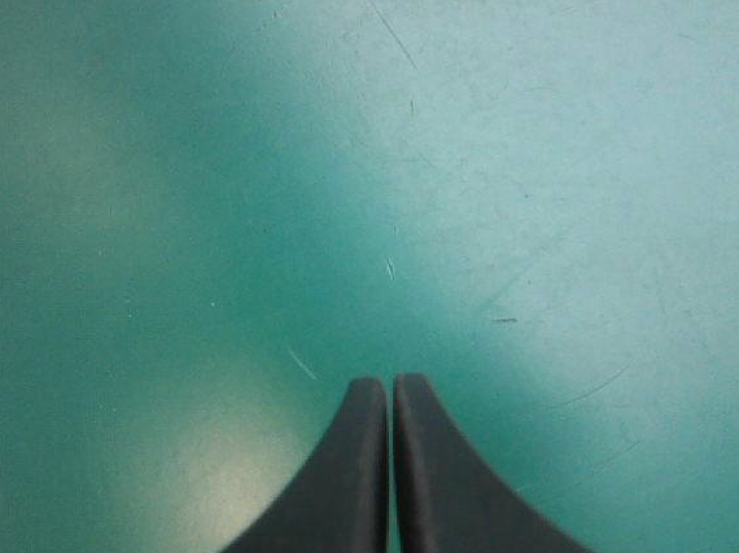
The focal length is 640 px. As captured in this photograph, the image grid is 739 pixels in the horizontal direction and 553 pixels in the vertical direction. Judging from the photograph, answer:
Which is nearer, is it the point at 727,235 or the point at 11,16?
the point at 727,235

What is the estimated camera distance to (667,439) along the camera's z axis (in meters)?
0.245

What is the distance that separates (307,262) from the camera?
0.906 feet

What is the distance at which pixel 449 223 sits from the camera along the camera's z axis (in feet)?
0.875

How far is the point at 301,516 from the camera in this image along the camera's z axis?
7.5 cm

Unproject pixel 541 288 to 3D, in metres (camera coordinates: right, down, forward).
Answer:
(0.069, 0.005, 0.258)

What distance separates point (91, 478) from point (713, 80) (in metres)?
0.307

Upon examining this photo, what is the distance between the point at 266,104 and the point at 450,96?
0.082m

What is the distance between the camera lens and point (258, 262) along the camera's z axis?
0.919 feet

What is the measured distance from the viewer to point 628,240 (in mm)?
253

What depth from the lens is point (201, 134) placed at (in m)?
0.291

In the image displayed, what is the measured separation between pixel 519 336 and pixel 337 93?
130 mm

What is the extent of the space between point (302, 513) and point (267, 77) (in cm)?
24.5

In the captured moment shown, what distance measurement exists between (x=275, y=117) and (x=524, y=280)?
130 mm

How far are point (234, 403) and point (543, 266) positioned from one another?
142mm

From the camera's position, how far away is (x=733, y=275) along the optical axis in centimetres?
24.6

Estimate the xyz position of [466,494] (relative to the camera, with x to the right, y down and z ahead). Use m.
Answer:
(0.012, 0.026, 0.078)

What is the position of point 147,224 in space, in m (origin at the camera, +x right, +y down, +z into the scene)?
(-0.100, -0.024, 0.291)

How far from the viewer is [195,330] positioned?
0.283m
